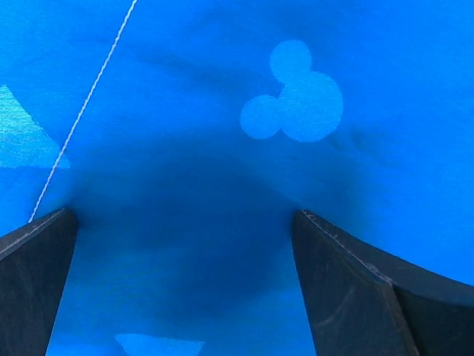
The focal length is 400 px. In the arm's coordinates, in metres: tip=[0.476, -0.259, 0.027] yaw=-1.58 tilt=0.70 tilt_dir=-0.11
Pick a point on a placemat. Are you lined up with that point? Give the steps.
Placemat: pixel (182, 207)
Where the gripper would land, going straight down: (183, 217)
Gap right in the image ≈ 0.000 m
Gap up in the image ≈ 0.005 m
Image right, in the arm's axes = (cos(yaw), sin(yaw)) = (cos(-1.58), sin(-1.58)) = (-0.009, -1.000)
Image up, in the arm's axes = (-sin(yaw), cos(yaw)) = (1.000, -0.009)
Move = gap right × image right + gap up × image up = 0.000 × (-0.009, -1.000) + 0.005 × (1.000, -0.009) = (0.005, 0.000) m
Target = tip + move = (0.476, -0.259) + (0.005, 0.000) = (0.481, -0.259) m
Length of the move = √(0.005² + 0.000²) = 0.005 m
Lined up (within 0.02 m)? 0.005 < 0.02, so yes
